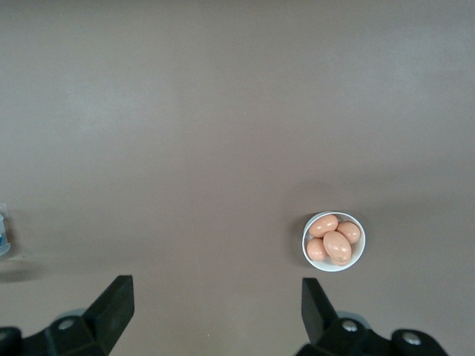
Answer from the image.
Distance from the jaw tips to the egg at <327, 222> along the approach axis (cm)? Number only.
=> 36.1
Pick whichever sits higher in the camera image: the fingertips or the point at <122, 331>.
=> the fingertips
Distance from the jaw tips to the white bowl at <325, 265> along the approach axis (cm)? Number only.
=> 36.8
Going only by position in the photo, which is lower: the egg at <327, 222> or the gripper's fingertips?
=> the gripper's fingertips
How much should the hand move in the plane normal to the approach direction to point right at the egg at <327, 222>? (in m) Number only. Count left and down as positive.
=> [-0.178, 0.064]
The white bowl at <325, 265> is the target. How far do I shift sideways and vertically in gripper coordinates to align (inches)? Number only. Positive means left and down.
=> [-7.0, 5.8]
